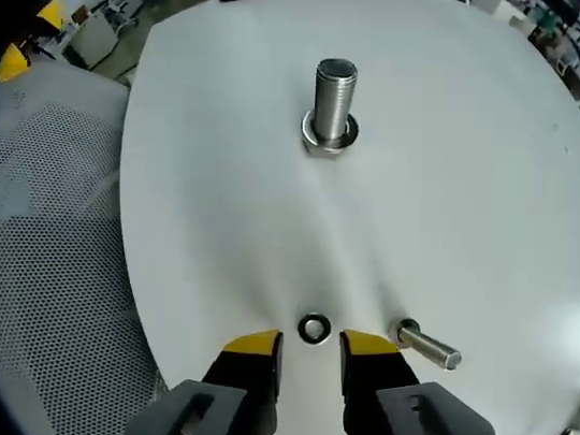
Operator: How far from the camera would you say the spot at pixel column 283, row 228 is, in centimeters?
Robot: roughly 14.2 centimeters
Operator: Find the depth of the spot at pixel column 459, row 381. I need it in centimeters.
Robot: roughly 10.4 centimeters
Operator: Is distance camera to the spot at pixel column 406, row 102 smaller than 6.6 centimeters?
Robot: no
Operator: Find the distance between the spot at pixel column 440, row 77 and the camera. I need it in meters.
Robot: roughly 0.173 meters
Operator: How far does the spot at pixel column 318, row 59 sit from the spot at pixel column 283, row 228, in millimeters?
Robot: roughly 168 millimeters
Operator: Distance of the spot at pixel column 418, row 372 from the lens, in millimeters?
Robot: roughly 112 millimeters
